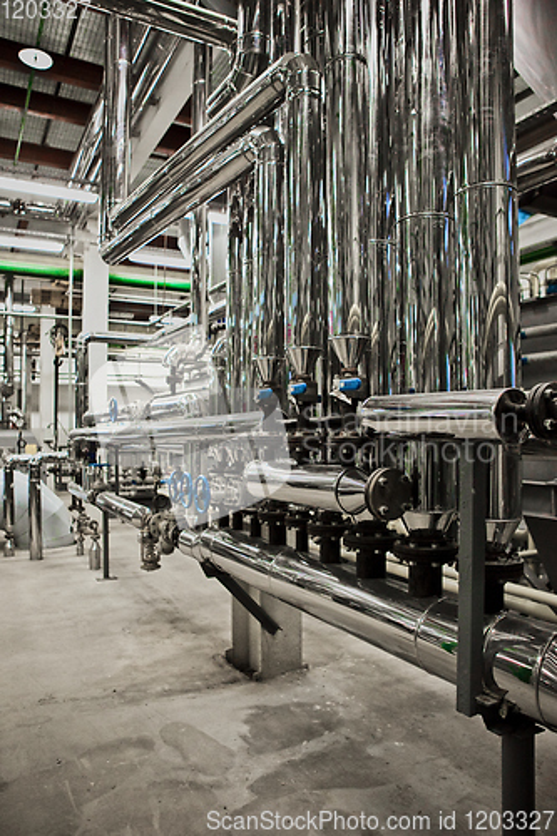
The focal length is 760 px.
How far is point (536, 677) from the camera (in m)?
2.558
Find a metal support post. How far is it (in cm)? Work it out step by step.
Pixel: (470, 579)
Edges: (470, 716), (474, 445)
Span in the image = √((474 - 470)² + (716 - 445)²) = 271 px
Physical span ≈ 94.0 cm
Depth = focal length · physical span / span in the image = 760 · 94.0 / 271 = 263.6 cm
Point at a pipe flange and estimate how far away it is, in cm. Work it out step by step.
Pixel: (425, 549)
Edges: (393, 547), (457, 549)
Span in the image = √((457 - 393)² + (549 - 547)²) = 64 px
Physical span ≈ 25.6 cm
Depth = focal length · physical span / span in the image = 760 · 25.6 / 64 = 304.0 cm
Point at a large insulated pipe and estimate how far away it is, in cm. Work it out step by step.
Pixel: (305, 219)
Edges: (305, 56), (305, 377)
Span in the image = 377 - 56 = 321 px
Physical span ≈ 159.5 cm
Depth = focal length · physical span / span in the image = 760 · 159.5 / 321 = 377.6 cm
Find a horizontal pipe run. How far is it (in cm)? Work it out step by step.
Pixel: (211, 137)
Edges: (112, 224), (306, 56)
Span in the image = √((306 - 112)² + (224 - 56)²) = 257 px
Physical span ≈ 143.2 cm
Depth = focal length · physical span / span in the image = 760 · 143.2 / 257 = 423.5 cm
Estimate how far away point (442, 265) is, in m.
3.118
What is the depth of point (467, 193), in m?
2.960
